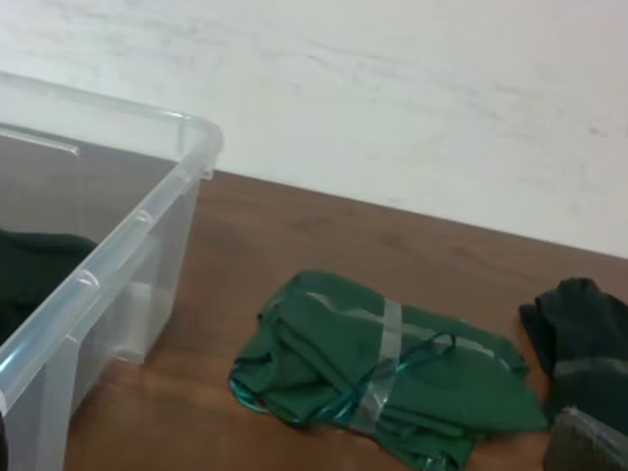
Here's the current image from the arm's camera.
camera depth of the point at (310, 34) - 55.1 cm.
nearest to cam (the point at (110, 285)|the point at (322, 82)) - The point at (110, 285).
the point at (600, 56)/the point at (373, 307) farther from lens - The point at (600, 56).
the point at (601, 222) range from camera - 63.1 cm.
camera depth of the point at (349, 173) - 61.7 cm.
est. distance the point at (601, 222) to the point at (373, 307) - 38.4 cm.
